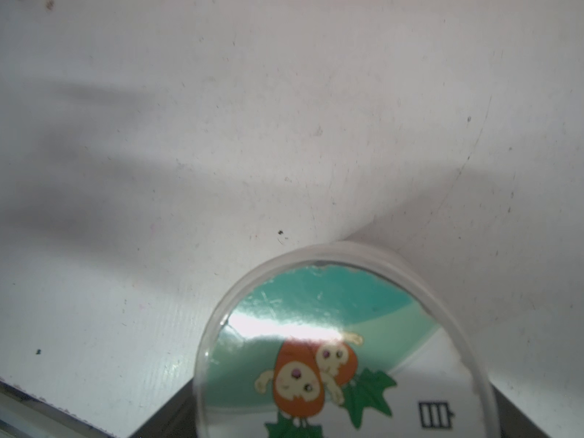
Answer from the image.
Query: From the wrist cam's point of view, where is the lid relative to the gripper's aim, horizontally and vertically? Use centimeters. Digits only. Use signs: + is right and up.
Result: (0.0, 3.2)
